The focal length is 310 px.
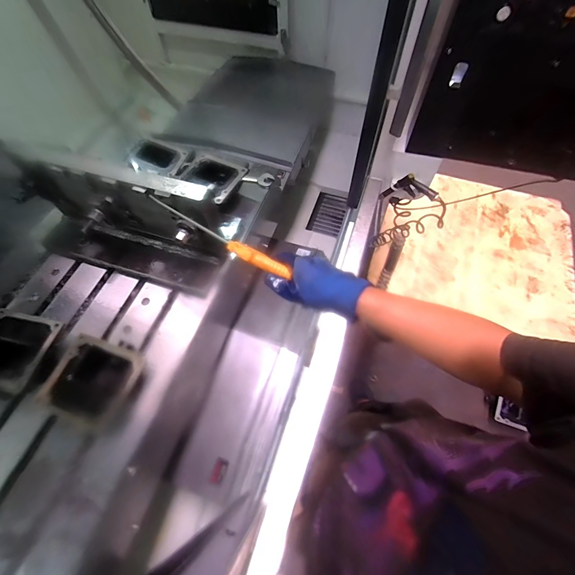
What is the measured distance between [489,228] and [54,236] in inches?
96.47

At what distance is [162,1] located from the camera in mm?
1653

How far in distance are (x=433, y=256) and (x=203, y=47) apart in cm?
185.7

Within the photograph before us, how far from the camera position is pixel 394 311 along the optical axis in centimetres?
38.4

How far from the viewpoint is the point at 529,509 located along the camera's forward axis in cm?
18.3

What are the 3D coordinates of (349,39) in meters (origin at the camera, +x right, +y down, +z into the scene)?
(0.300, -1.196, 1.474)

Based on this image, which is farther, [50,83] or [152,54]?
[152,54]

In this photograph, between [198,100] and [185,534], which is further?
[198,100]

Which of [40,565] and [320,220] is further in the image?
[320,220]

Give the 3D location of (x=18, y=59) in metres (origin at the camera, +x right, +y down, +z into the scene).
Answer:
(-1.278, -1.082, 1.452)

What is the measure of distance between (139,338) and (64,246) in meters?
0.348

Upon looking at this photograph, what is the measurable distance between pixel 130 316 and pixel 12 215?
128.5 cm

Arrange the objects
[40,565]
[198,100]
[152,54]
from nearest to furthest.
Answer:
[40,565] < [198,100] < [152,54]

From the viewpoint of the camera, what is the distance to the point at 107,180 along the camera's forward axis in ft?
2.106

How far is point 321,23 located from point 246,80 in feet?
1.458

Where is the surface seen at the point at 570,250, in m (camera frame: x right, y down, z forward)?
(1.944, -0.254, 2.101)

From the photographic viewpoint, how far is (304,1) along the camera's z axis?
1.424 meters

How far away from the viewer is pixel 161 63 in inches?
74.80

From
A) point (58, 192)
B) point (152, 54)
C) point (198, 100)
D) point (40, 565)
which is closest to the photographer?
point (40, 565)

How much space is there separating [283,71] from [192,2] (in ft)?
2.161

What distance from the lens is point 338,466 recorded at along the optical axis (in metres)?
0.419

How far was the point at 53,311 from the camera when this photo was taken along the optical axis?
766 millimetres

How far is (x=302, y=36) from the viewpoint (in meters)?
1.543
